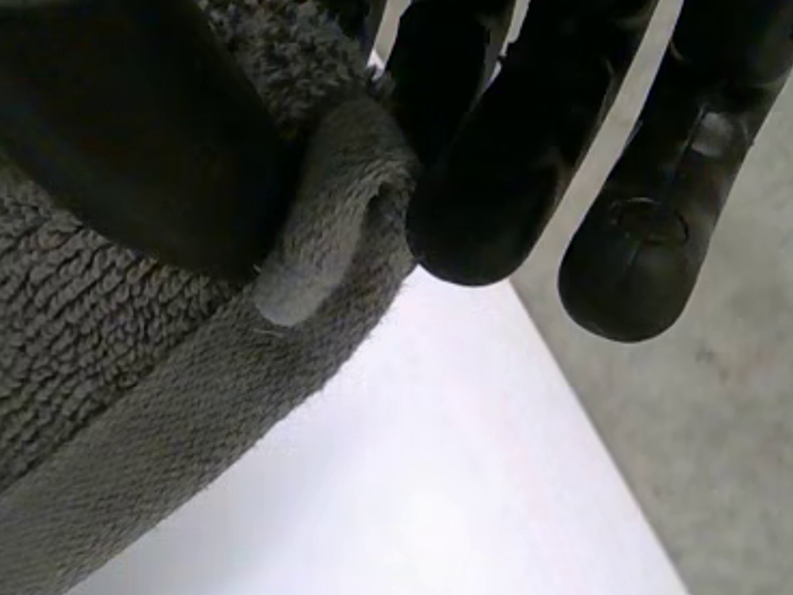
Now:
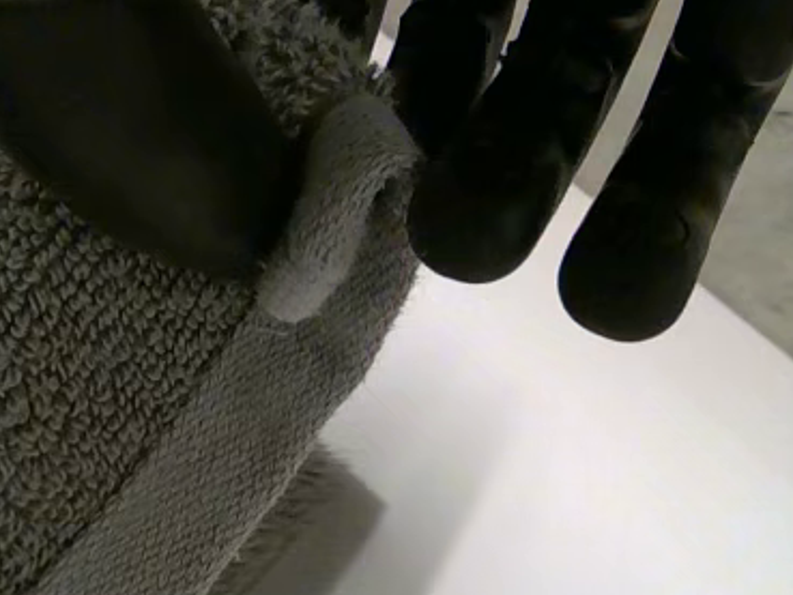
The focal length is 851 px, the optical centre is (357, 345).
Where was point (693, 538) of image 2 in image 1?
out of view
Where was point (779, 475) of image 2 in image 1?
out of view
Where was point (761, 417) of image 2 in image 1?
[587, 579]
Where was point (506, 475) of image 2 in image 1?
[355, 581]
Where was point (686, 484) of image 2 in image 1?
out of view
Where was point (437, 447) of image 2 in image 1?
[316, 551]
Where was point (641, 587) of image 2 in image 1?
out of view
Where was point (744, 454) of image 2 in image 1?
out of view
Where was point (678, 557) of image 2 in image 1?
out of view
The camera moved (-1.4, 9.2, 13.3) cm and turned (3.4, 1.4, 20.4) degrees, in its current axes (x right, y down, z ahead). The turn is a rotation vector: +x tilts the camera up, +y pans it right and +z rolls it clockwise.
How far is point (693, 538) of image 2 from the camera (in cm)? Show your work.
Match in image 1: out of view, so can't triangulate
Depth ≈ 30.7 cm
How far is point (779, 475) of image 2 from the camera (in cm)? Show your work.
Match in image 1: out of view, so can't triangulate
Depth ≈ 39.1 cm
